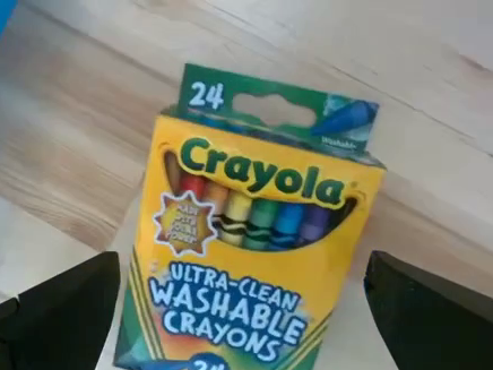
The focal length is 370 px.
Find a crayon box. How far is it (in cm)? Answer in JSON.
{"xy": [244, 260], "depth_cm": 11.9}
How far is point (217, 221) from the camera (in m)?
0.12
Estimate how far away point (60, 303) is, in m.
0.07
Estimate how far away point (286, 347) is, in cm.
12.4
